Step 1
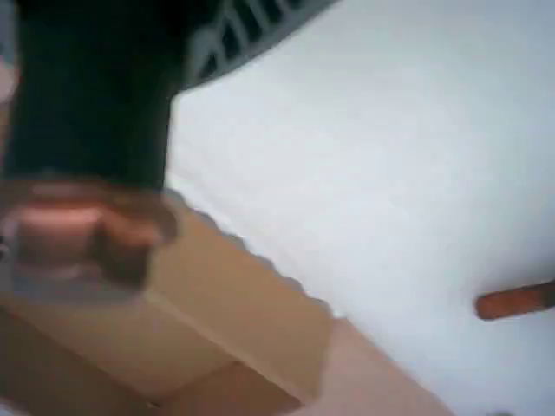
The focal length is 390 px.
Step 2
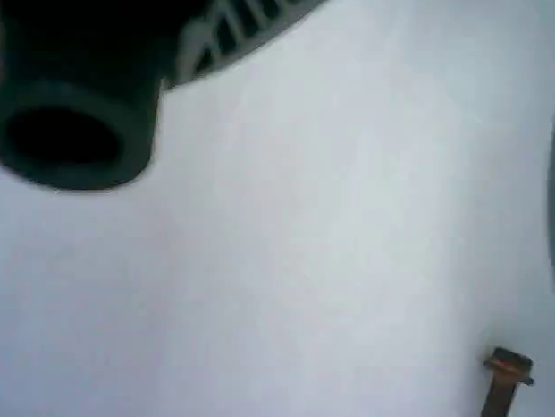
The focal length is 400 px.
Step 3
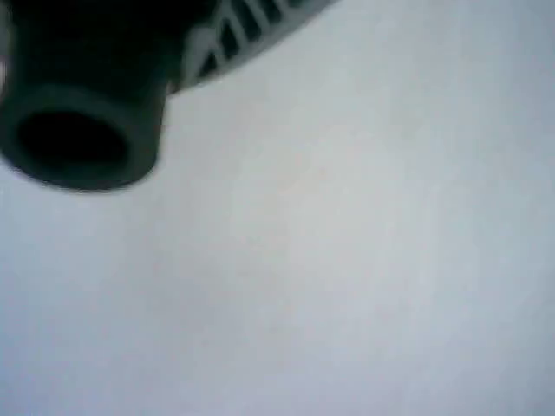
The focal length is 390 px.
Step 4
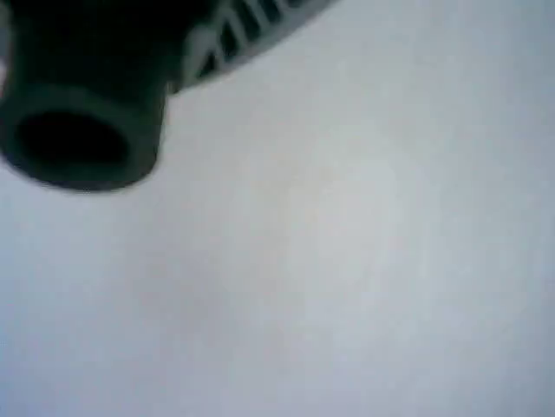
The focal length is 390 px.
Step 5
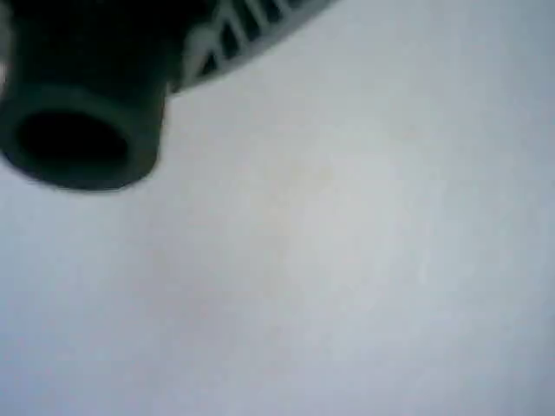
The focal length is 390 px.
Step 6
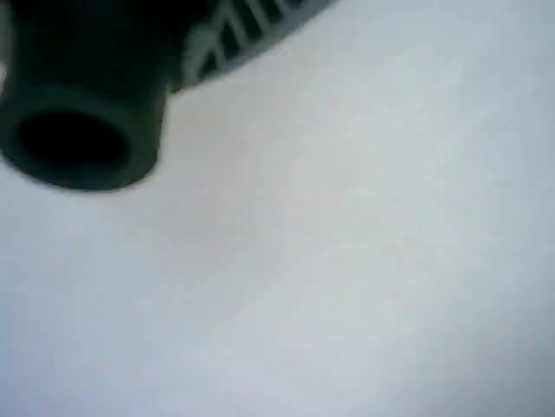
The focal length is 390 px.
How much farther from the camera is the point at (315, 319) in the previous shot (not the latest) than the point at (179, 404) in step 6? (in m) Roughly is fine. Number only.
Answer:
0.03
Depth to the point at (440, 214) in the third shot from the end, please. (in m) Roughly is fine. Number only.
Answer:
0.22
